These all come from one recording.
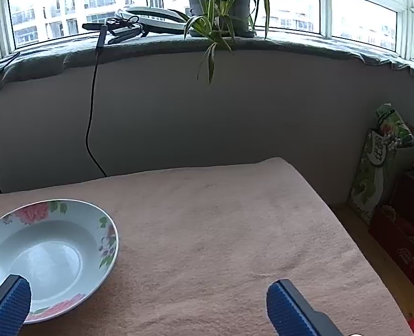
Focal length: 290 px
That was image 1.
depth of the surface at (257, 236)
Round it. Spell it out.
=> thirty-two centimetres
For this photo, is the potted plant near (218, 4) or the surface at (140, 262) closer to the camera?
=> the surface at (140, 262)
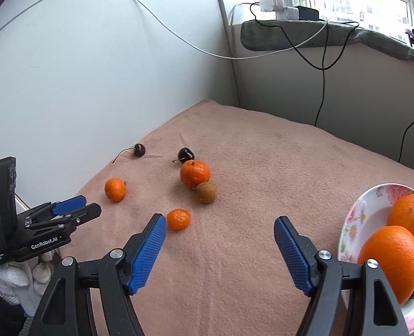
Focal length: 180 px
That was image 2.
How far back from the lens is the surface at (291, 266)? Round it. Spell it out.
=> seven centimetres
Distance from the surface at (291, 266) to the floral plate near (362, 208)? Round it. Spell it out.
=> thirteen centimetres
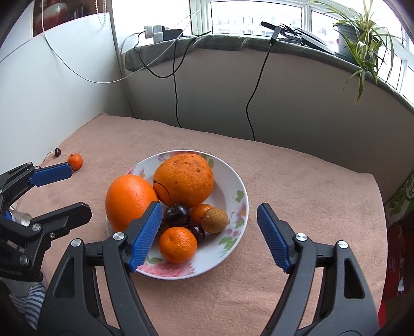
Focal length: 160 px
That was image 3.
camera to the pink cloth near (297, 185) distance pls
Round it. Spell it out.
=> twenty-two centimetres
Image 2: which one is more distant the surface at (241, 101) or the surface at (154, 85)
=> the surface at (241, 101)
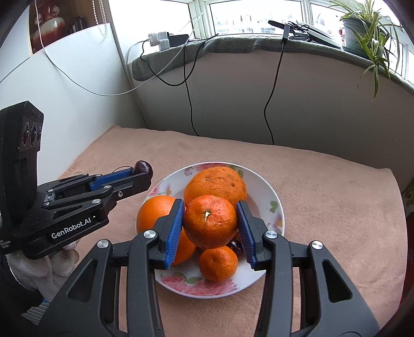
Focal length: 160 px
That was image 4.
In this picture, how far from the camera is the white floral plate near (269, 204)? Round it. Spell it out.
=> eighteen centimetres
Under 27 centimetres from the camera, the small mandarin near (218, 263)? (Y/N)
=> Y
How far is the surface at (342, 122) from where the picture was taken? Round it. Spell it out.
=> twenty-eight centimetres
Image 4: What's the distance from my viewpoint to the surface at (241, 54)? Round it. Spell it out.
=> thirty centimetres
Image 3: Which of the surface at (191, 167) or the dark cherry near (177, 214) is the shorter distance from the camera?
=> the dark cherry near (177, 214)
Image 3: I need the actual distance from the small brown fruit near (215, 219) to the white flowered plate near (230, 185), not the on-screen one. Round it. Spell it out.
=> six centimetres
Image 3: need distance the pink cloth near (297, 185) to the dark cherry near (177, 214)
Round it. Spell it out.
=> eighteen centimetres
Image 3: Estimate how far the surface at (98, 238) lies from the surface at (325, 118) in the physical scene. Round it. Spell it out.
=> fifty-one centimetres
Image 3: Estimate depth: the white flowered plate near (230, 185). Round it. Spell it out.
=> twenty centimetres
